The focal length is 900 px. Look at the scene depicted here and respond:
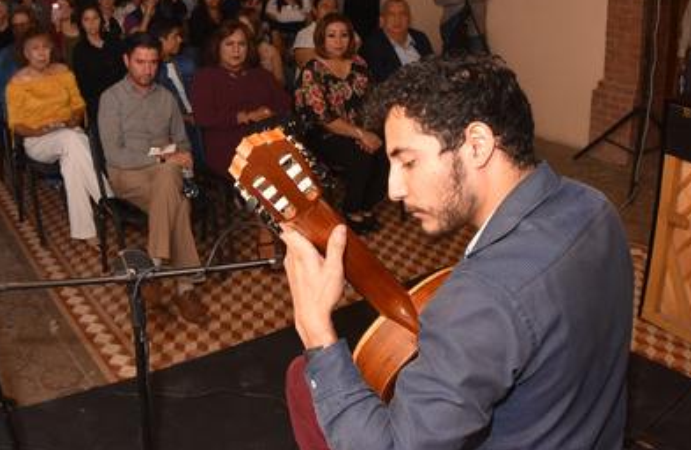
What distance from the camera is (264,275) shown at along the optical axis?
15.1 ft

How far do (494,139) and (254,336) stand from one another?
2477mm

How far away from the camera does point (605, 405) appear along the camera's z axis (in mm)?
1761

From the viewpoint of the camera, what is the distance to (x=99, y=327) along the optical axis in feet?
13.2

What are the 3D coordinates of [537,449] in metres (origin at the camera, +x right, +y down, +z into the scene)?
(0.36, 0.42, 1.68)

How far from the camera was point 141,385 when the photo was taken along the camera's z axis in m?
2.24

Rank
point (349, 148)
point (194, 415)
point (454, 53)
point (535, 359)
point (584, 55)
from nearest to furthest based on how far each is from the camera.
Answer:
point (535, 359)
point (454, 53)
point (194, 415)
point (349, 148)
point (584, 55)

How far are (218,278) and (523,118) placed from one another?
121 inches

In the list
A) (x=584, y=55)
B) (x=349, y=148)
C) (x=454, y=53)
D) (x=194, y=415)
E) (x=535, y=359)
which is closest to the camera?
(x=535, y=359)

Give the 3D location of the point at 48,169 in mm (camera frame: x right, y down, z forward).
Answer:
(-1505, -288, 4708)

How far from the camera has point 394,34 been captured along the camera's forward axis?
222 inches

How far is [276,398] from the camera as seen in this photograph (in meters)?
3.14

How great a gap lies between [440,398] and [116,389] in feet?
6.63

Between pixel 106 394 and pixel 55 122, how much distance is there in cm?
214

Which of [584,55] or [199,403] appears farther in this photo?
[584,55]

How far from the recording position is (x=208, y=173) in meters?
4.64

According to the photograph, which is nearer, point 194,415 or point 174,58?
point 194,415

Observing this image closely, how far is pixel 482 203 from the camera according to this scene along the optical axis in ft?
5.58

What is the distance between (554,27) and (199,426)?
184 inches

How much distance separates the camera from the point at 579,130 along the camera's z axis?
6.65m

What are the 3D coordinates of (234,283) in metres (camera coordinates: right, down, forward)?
(-0.54, 0.29, 4.50)

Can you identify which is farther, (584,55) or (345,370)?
(584,55)

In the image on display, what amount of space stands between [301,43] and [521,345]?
5029mm
